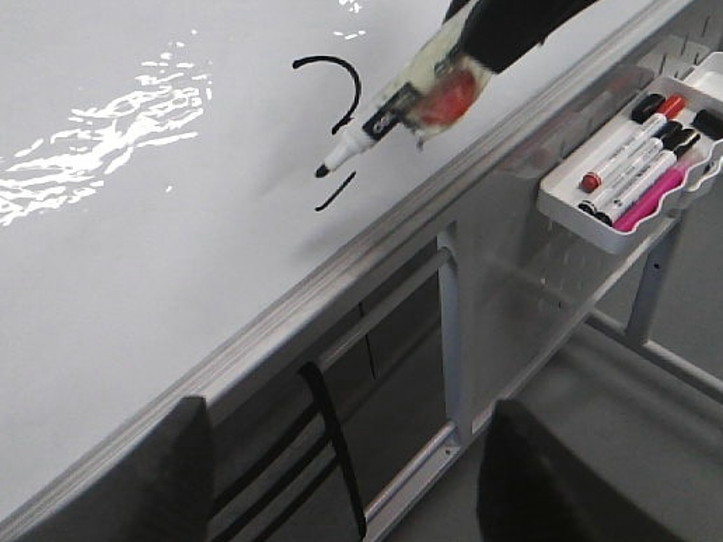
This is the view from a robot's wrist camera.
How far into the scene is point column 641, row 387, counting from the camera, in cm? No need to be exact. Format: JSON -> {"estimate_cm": 121}
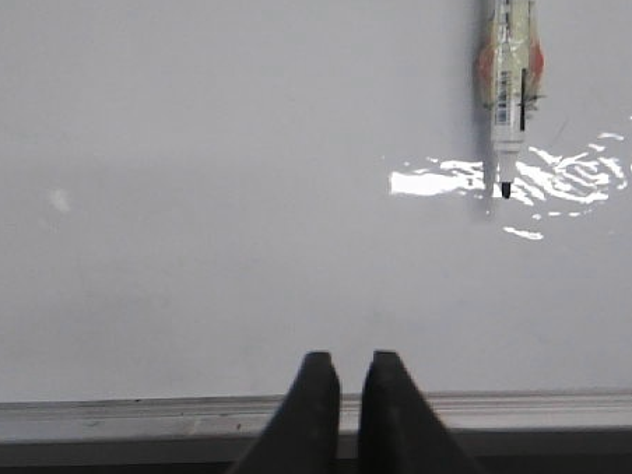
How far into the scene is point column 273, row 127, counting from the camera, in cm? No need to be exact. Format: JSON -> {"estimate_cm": 32}
